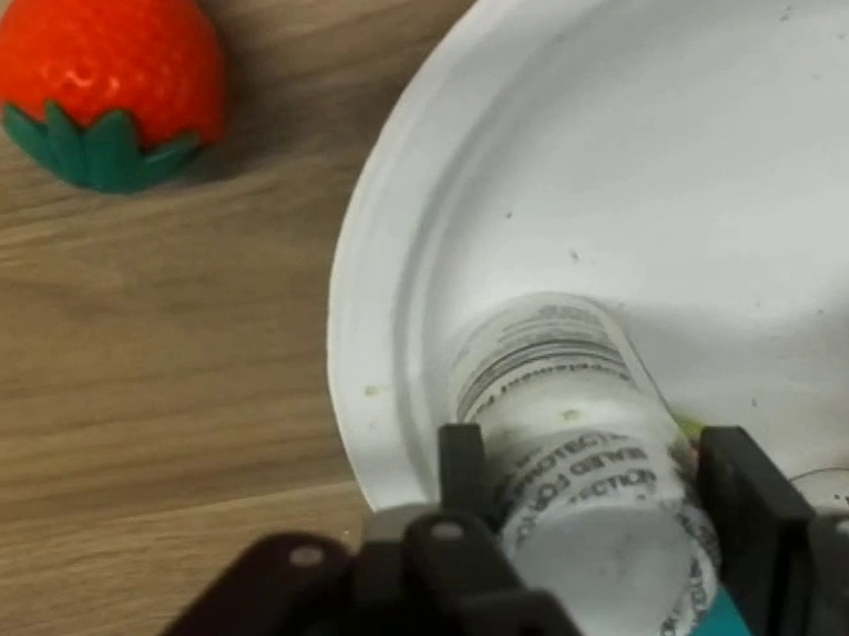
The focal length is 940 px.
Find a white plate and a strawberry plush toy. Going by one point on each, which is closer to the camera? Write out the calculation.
White plate: pixel (708, 112), depth ≈ 19.9 cm
Strawberry plush toy: pixel (104, 67), depth ≈ 16.2 cm
Comparison: 16.2 < 19.9
Closer: strawberry plush toy
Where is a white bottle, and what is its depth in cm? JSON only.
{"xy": [605, 535], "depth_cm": 14.8}
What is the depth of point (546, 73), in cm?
18.6
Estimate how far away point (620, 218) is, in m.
0.212
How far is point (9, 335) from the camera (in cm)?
23.7
